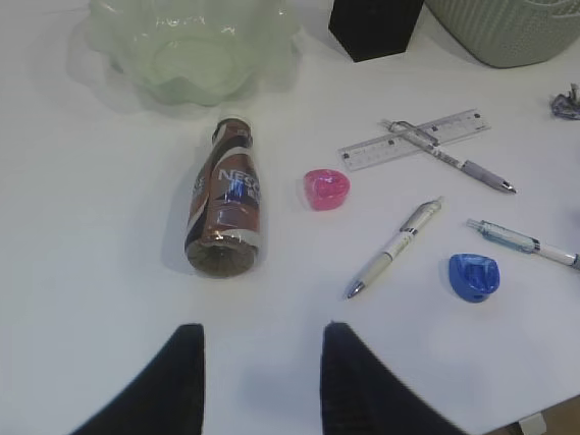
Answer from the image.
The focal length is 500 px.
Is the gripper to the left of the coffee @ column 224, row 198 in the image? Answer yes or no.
No

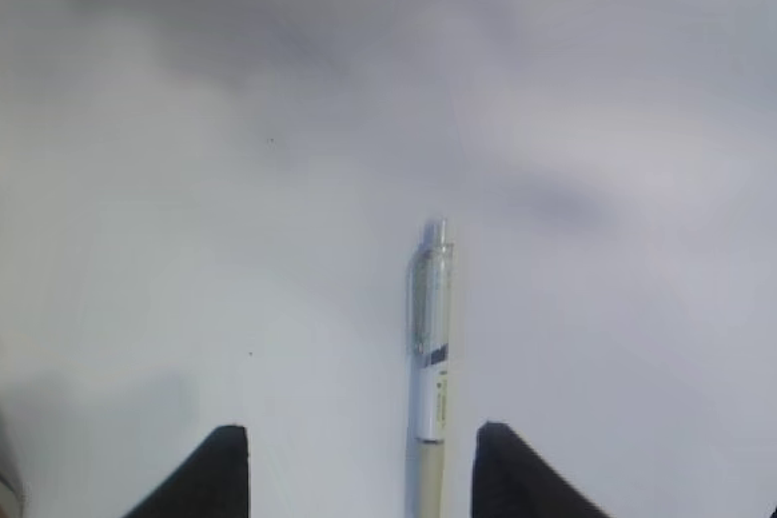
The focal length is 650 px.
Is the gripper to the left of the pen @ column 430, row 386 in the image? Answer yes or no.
Yes

